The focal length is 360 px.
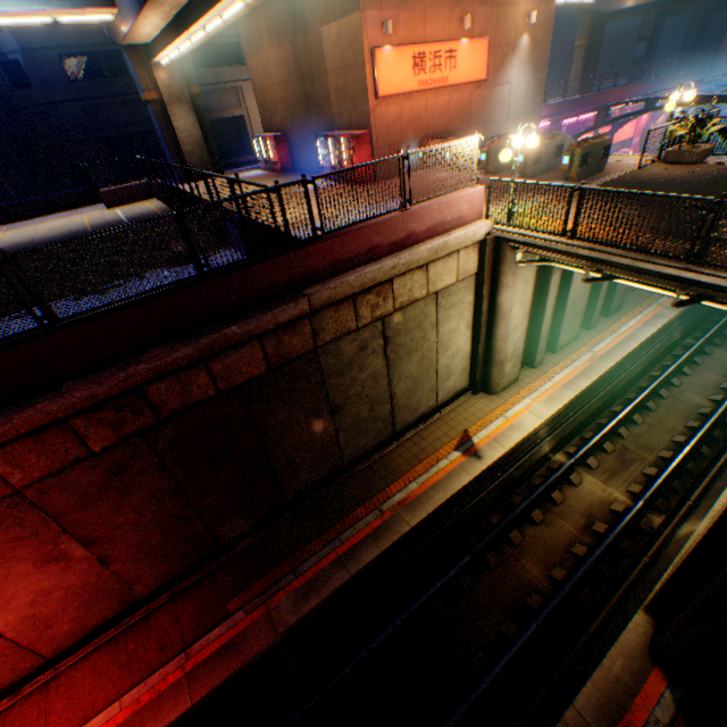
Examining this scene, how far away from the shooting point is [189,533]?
899 centimetres

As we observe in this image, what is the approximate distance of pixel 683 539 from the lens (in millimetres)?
9453

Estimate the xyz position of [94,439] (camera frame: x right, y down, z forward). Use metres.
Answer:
(-4.94, 1.39, 6.68)

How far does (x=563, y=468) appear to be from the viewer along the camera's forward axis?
11.8 m

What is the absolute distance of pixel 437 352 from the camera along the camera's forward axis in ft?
38.6

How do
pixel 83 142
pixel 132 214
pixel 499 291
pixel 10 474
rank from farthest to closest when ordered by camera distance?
pixel 83 142 > pixel 132 214 > pixel 499 291 > pixel 10 474

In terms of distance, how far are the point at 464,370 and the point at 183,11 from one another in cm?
1746

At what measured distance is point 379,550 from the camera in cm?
956

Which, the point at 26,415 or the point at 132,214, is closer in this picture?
the point at 26,415

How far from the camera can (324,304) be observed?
8148mm

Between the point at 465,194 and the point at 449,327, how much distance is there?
383 centimetres

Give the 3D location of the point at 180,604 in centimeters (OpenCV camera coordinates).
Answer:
(-460, 605, 912)

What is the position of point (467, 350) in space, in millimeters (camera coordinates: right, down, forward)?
(3628, -456, 12688)

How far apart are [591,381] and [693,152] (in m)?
8.31

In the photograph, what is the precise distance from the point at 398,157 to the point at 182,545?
10593 mm

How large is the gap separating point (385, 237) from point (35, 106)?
1361 inches

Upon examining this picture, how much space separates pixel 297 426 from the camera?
9.55m

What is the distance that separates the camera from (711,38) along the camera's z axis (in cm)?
5178

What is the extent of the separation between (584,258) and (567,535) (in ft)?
25.2

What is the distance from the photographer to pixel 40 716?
25.2ft

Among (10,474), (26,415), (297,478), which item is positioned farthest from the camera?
(297,478)

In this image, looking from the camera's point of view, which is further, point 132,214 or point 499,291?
point 132,214

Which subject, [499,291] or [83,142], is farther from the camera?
[83,142]
